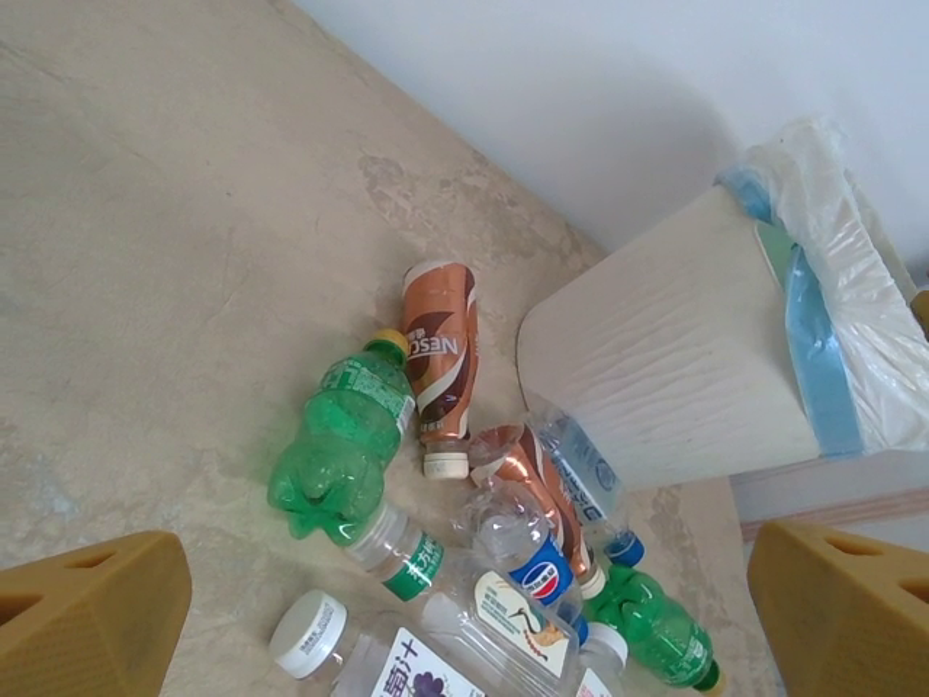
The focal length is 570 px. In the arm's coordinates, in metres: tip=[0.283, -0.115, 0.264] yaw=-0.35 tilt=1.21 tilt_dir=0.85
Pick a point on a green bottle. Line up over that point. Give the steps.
Green bottle: pixel (327, 478)
Going straight down, the gripper lands at: (63, 660)
Gap right in the picture ~ 0.079 m
Gap up in the picture ~ 0.086 m
Picture right, in the arm's axes = (cos(yaw), sin(yaw)) = (cos(-0.35), sin(-0.35)) = (0.939, -0.343)
Picture up, in the arm's axes = (-sin(yaw), cos(yaw)) = (0.343, 0.939)
Move = gap right * picture right + gap up * picture up = 0.079 * (0.939, -0.343) + 0.086 * (0.343, 0.939) = (0.104, 0.054) m
New position = tip + move = (0.283, -0.115) + (0.104, 0.054) = (0.387, -0.061) m
Distance to move = sqrt(0.104**2 + 0.054**2) = 0.117 m
Lined up before moving (within 0.02 m)? 0.117 >= 0.02, so no
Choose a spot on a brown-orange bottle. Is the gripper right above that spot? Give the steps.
Brown-orange bottle: pixel (440, 308)
Going straight down, the gripper lands at: (63, 660)
Gap right in the picture ~ 0.152 m
Gap up in the picture ~ 0.240 m
Picture right, in the arm's axes = (cos(yaw), sin(yaw)) = (cos(-0.35), sin(-0.35)) = (0.939, -0.343)
Picture up, in the arm's axes = (-sin(yaw), cos(yaw)) = (0.343, 0.939)
Move = gap right * picture right + gap up * picture up = 0.152 * (0.939, -0.343) + 0.240 * (0.343, 0.939) = (0.225, 0.173) m
New position = tip + move = (0.283, -0.115) + (0.225, 0.173) = (0.508, 0.058) m
Distance to move = sqrt(0.225**2 + 0.173**2) = 0.284 m
Lined up (within 0.02 m)? 0.284 >= 0.02, so no
